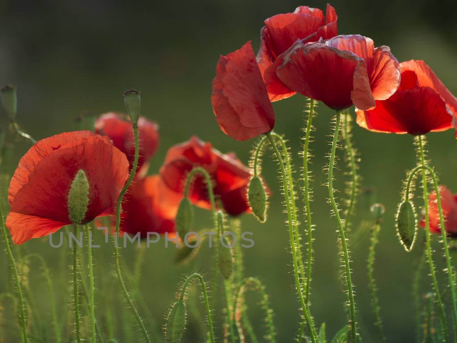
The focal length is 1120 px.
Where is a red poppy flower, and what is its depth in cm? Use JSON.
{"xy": [57, 179], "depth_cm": 45.7}
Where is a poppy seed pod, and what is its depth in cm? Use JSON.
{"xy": [78, 197], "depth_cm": 43.5}
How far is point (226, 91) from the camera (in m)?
0.463
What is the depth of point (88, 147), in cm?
45.8
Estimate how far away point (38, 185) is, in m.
0.456
